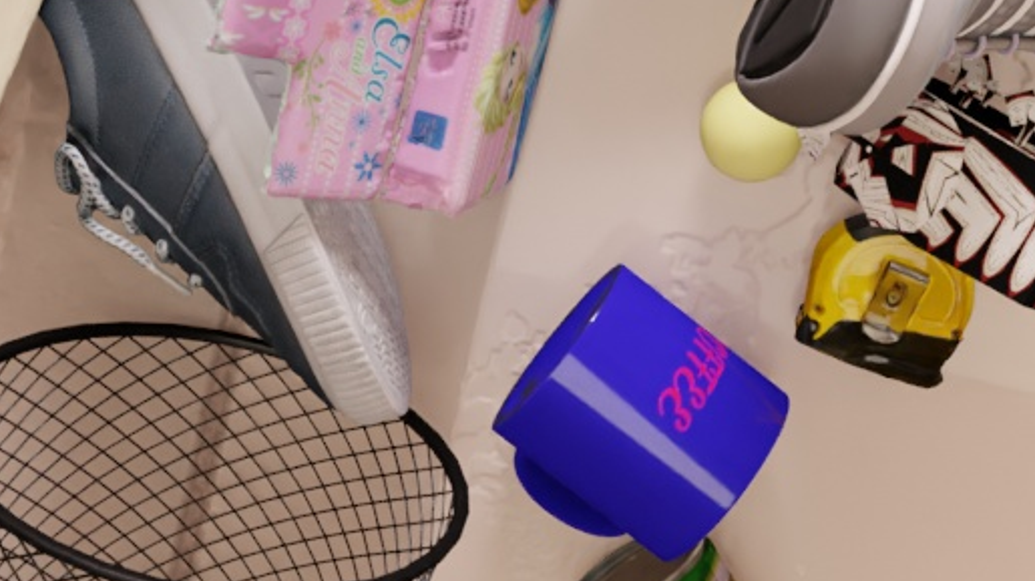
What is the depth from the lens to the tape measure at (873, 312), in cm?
72.2
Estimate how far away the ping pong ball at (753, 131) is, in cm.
70.8
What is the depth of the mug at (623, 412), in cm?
71.7
